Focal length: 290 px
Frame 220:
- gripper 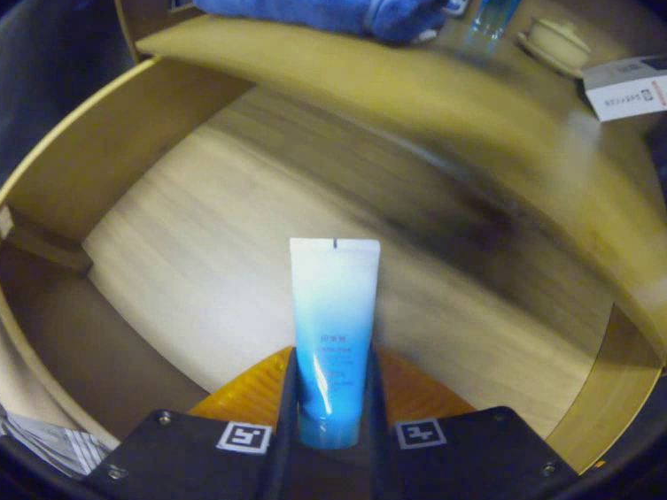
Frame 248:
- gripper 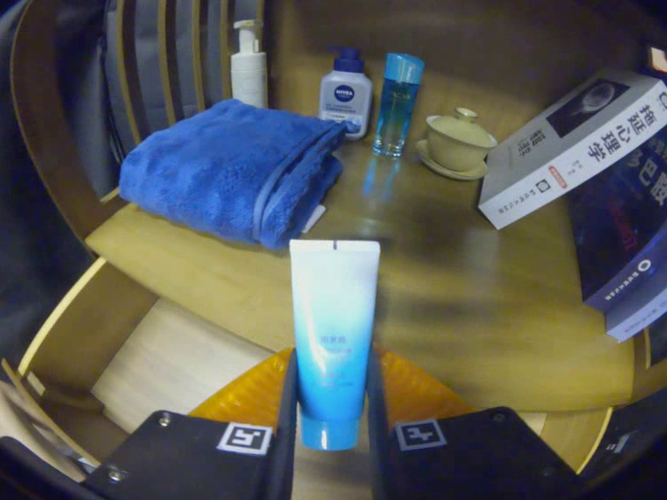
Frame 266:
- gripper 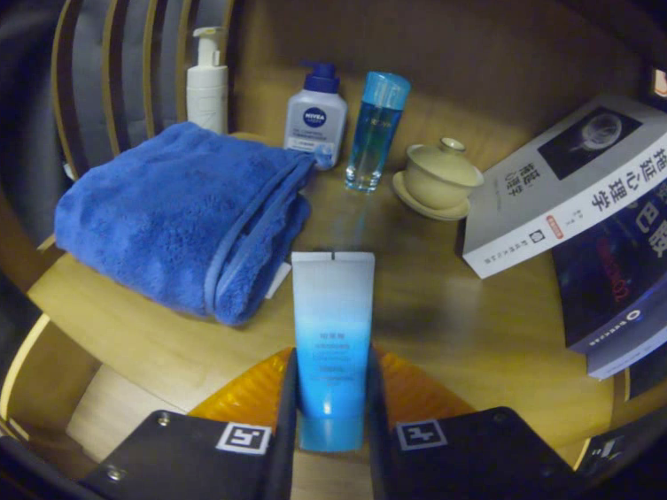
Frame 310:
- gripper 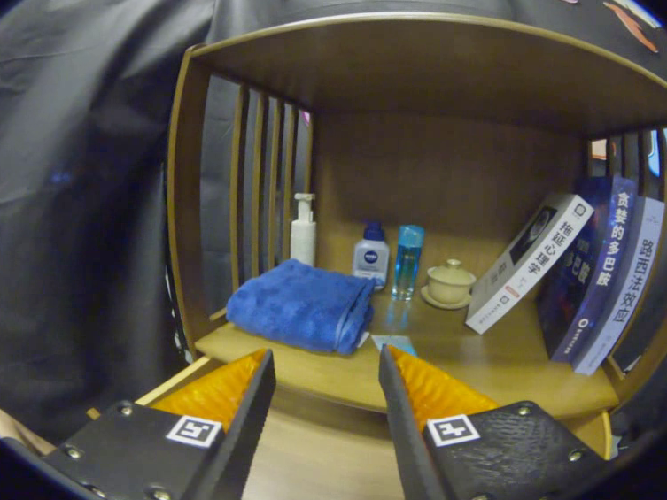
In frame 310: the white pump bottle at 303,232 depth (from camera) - 19.4 in
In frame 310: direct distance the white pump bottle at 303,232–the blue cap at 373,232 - 4.7 in
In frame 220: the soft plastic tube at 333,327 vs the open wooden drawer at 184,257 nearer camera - the soft plastic tube
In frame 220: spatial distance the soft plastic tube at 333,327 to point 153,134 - 8.6 in
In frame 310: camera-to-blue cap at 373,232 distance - 18.7 in
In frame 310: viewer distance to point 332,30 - 7.2 in
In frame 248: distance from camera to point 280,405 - 3.3 in
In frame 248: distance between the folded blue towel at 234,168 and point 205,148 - 1.7 in
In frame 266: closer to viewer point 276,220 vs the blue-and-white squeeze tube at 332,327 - the blue-and-white squeeze tube at 332,327
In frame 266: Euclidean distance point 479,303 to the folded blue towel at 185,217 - 8.6 in
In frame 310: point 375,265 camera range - 19.2 in
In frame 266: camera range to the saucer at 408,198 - 10.6 in
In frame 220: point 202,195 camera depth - 8.1 in
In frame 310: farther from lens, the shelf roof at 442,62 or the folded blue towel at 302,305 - the folded blue towel
